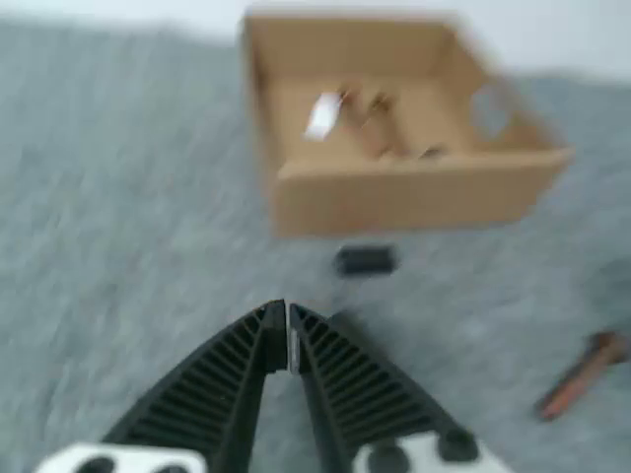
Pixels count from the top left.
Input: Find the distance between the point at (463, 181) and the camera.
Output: about 0.278 metres
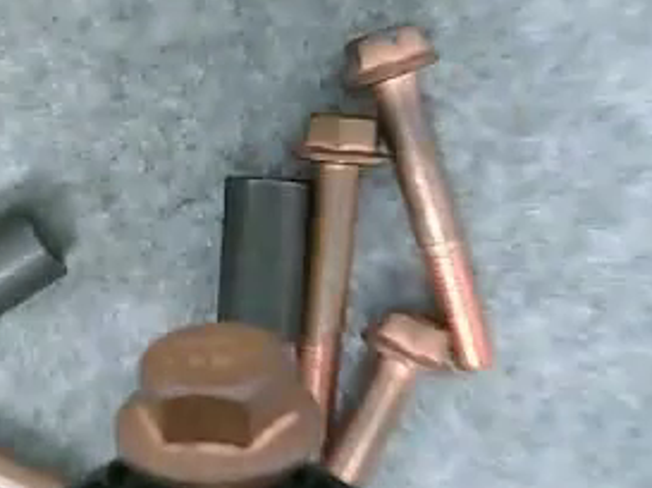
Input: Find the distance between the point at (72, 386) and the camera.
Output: about 0.233 metres
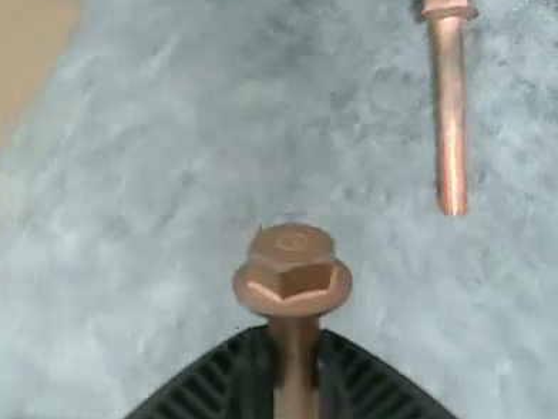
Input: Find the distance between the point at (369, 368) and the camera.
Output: about 0.109 metres
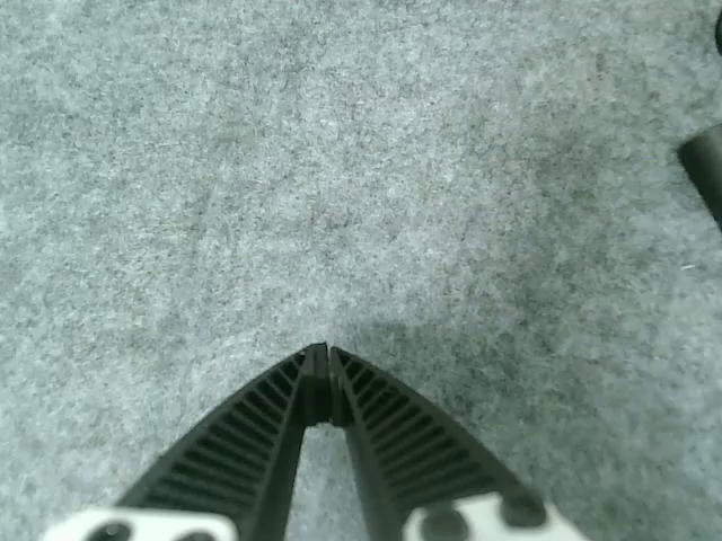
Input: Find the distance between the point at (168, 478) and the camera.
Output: about 0.082 metres
